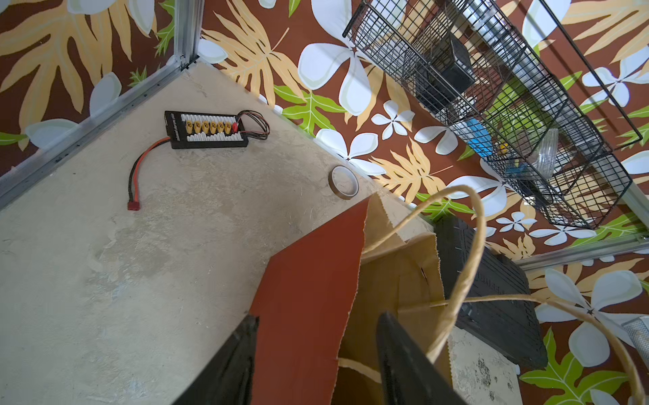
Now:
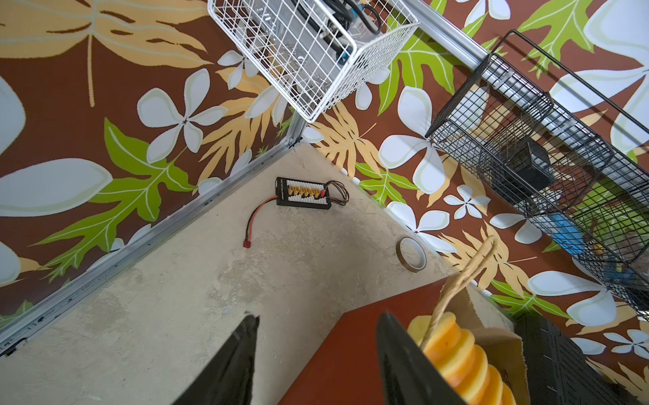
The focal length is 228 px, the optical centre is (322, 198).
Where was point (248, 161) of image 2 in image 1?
[119, 93]
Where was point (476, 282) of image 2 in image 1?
[403, 197]
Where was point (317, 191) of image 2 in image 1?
[228, 126]
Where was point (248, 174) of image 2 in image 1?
[123, 112]
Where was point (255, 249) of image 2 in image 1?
[149, 210]
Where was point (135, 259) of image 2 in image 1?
out of view
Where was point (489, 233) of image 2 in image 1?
[414, 149]
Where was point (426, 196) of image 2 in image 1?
[354, 119]
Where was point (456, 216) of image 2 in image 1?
[384, 136]
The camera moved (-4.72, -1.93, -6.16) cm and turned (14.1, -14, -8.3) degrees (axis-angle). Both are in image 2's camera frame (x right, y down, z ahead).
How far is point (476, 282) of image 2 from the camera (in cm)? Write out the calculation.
Match in image 1: (403, 197)
Lens distortion: small
Corrected for the turn = (403, 197) rotated by (-14.1, 14, 8.3) degrees = (473, 277)
Disparity in y = 277 - 282 = -5 px, too small to triangulate
Depth by eye ~ 68.7 cm
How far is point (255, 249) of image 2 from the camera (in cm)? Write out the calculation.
Match in image 1: (149, 210)
Lens distortion: small
Corrected for the turn = (149, 210) rotated by (-14.1, 14, 8.3) degrees = (217, 243)
Disparity in x = 217 - 255 = -38 px
Pixels from centre = 217 - 322 = -105 px
Depth = (focal length * move right - pixels from centre * move ahead) / disparity = (228 * (-4.72) - (-105) * (-6.16)) / (-38) = (-1076.16 - 646.8) / (-38) = -1722.96 / (-38) = 45.3 cm
